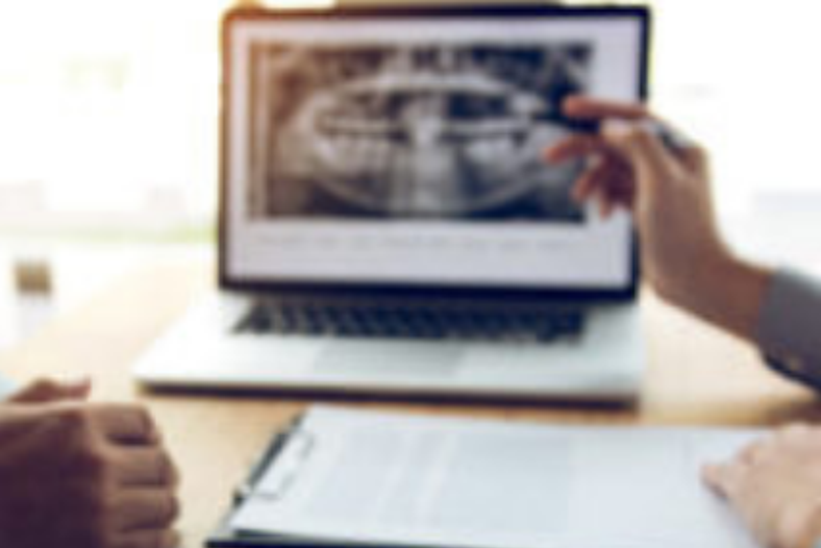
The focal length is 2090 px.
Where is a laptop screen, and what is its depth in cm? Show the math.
Position in the image: (418, 149)
Edges: (222, 152), (641, 95)
Size in the image = sqrt((641 - 222)**2 + (152 - 95)**2) = 423 px
Physical size ~ 30.5 cm
Distance = focal length * physical size / size in the image = 2090 * 30.5 / 423 = 150.7 cm
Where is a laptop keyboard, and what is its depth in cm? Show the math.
Position in the image: (408, 320)
Edges: (247, 316), (581, 323)
Size in the image = sqrt((581 - 247)**2 + (323 - 316)**2) = 334 px
Physical size ~ 23.5 cm
Distance = focal length * physical size / size in the image = 2090 * 23.5 / 334 = 147.1 cm
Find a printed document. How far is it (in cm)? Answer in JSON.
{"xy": [502, 491], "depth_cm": 115.8}
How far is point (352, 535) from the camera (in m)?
1.103
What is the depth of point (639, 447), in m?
1.231
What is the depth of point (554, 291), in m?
1.496
